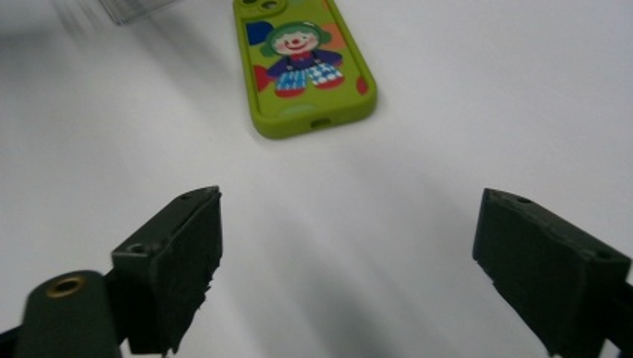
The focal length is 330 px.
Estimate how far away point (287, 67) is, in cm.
20.5
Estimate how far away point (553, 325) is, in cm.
6.9
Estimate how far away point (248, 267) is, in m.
0.15
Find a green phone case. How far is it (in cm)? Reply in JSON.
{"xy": [311, 84], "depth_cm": 19.5}
